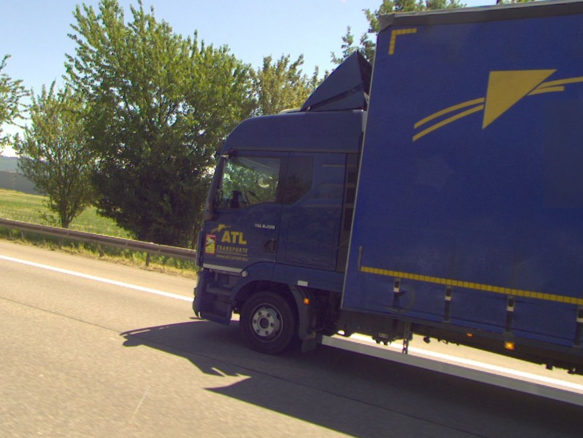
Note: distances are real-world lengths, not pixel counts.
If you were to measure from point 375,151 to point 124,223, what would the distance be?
19241mm

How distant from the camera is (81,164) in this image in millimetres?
24728

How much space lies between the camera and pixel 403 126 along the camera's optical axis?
6.25 meters

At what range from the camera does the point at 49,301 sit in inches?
315

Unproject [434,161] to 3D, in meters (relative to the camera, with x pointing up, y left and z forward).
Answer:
(0.58, -1.48, 5.82)

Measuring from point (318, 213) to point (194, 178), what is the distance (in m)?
16.6

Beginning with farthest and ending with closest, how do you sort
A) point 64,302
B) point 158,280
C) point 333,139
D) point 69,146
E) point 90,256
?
point 69,146 → point 90,256 → point 158,280 → point 64,302 → point 333,139

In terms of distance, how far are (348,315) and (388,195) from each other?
1490 millimetres

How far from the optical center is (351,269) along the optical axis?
20.6 ft

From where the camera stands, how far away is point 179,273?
1572cm

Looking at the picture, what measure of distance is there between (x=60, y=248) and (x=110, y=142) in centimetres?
654

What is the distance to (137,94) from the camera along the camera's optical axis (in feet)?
70.3

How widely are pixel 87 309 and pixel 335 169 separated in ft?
14.1

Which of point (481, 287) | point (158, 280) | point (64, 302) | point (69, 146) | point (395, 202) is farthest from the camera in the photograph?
point (69, 146)

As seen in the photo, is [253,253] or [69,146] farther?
[69,146]

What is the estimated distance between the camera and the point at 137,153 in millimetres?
21592

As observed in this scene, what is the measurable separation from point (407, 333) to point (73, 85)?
22.6 meters

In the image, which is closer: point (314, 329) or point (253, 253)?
point (314, 329)

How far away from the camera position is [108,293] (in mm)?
9600

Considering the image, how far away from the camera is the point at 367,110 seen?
6.72 meters

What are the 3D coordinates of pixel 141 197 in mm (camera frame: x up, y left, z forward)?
(928, 6687, 23030)

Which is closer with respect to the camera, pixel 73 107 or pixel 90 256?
pixel 90 256

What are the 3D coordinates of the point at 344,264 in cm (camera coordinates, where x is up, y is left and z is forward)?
(-51, -60, 632)
